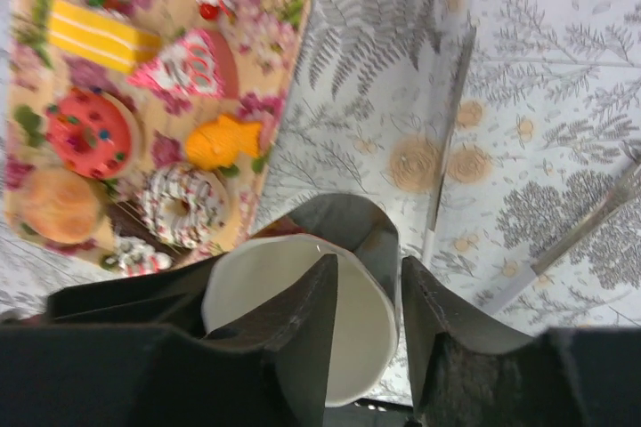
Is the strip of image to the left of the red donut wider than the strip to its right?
no
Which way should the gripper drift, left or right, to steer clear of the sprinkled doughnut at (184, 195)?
right
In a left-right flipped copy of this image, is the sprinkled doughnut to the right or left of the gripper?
right
